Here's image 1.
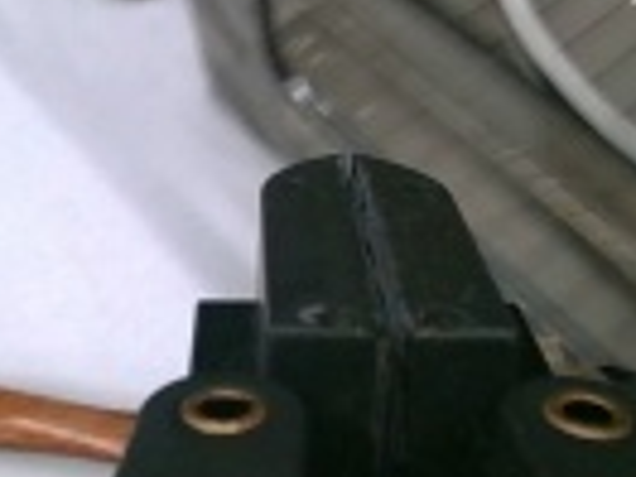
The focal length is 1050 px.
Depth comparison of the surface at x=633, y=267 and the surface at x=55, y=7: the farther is the surface at x=55, y=7.
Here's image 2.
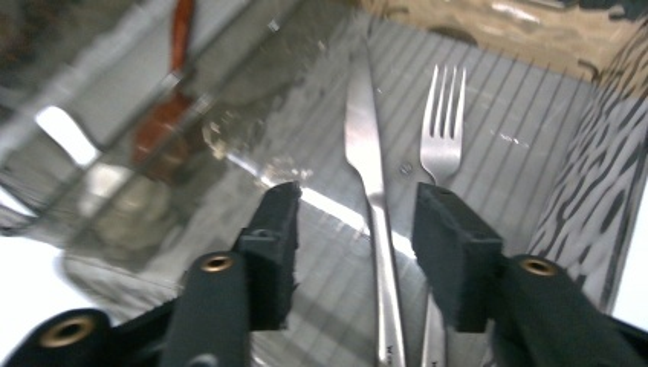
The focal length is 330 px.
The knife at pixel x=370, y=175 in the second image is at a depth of 19 cm.
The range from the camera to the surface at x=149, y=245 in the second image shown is 18 cm.
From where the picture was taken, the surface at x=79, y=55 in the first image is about 24 cm away.
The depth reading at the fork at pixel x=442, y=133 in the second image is 20 cm.
